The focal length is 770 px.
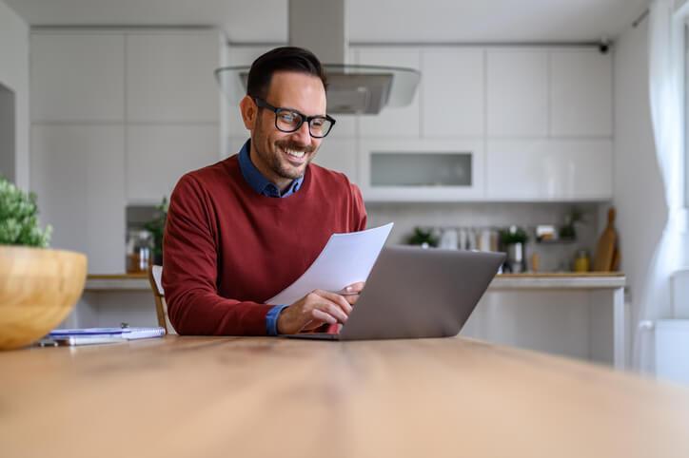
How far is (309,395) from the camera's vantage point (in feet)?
1.34

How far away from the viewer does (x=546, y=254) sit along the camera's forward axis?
6.06m

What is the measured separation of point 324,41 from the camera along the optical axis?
3832 mm

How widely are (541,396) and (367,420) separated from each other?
0.40ft

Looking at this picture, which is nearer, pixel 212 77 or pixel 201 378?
pixel 201 378

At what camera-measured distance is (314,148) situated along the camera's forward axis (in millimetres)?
1867

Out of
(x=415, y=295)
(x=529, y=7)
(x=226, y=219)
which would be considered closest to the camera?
(x=415, y=295)

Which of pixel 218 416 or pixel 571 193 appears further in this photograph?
pixel 571 193

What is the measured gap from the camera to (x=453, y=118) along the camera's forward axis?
571 centimetres

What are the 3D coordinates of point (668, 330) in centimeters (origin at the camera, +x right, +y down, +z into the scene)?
(197, 62, 466)

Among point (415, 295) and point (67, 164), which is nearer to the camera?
point (415, 295)

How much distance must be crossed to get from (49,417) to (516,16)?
5256mm

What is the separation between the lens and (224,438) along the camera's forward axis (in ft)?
0.92

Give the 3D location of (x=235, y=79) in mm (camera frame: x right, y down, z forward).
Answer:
(-510, -702, 3592)

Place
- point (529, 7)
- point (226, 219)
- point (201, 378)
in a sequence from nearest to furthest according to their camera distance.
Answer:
1. point (201, 378)
2. point (226, 219)
3. point (529, 7)

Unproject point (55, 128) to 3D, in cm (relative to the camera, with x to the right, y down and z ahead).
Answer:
(-206, -72, 548)

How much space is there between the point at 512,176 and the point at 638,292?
3.97ft

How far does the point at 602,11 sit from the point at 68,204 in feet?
12.9

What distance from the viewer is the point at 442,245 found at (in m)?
5.93

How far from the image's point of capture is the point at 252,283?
1767mm

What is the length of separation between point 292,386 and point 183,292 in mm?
1148

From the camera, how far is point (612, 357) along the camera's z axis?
157 inches

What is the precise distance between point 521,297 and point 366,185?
4.74ft
